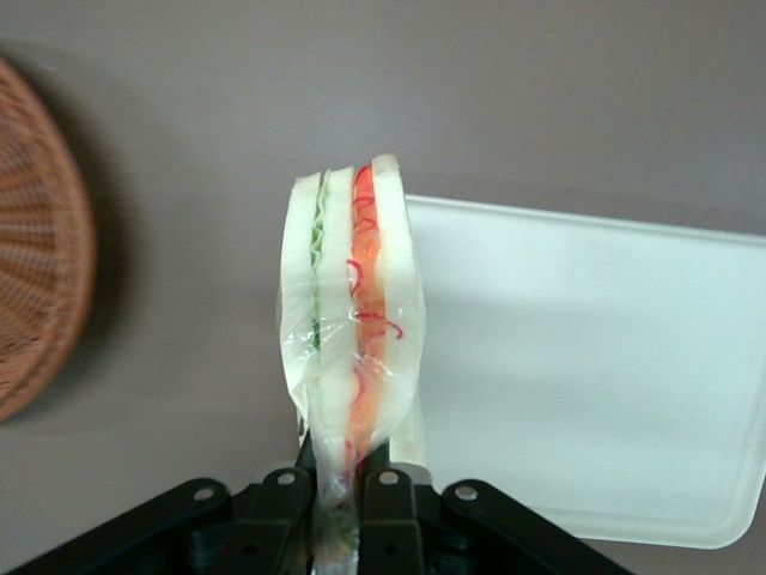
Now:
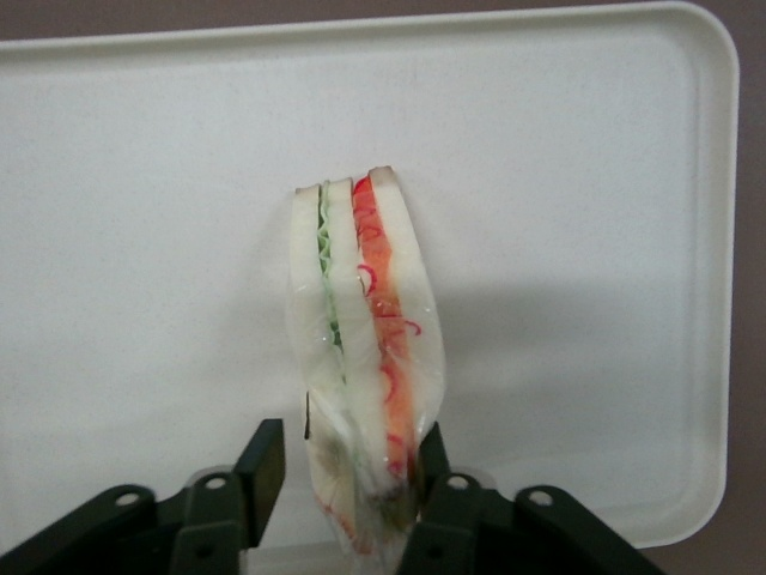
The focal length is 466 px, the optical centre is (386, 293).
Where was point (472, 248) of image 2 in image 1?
[636, 351]
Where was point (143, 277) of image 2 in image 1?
[447, 330]
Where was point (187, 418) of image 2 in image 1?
[447, 414]
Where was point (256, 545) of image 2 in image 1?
on the gripper
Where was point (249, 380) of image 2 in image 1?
[489, 400]
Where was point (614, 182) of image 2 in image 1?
[729, 330]
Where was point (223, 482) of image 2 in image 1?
on the gripper
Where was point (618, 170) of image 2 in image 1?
[733, 324]
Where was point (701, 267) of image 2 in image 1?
out of view
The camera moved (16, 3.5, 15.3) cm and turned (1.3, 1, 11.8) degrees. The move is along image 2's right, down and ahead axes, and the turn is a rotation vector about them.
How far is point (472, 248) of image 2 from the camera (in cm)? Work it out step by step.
Match in image 1: (636, 351)
Lens distortion: small
Without the rotation = (636, 351) rotated by (-1.3, -1, -11.8) degrees = (634, 310)
Shift in x = 634 - 472 = 162 px
Pixels from centre = 634 - 386 = 248 px
Depth = (focal length * move right - pixels from centre * move ahead) / shift = (466 * 16 - 248 * 15.3) / 162 = (7456 - 3794.4) / 162 = 3661.6 / 162 = 22.6 cm
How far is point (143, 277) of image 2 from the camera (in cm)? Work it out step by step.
Match in image 1: (447, 330)
Lens distortion: small
Without the rotation = (447, 330) rotated by (-1.3, -1, -11.8) degrees = (446, 328)
Shift in x = 446 - 143 = 303 px
Pixels from centre = 446 - 386 = 60 px
Depth = (focal length * move right - pixels from centre * move ahead) / shift = (466 * 16 - 60 * 15.3) / 303 = (7456 - 918) / 303 = 6538 / 303 = 21.6 cm
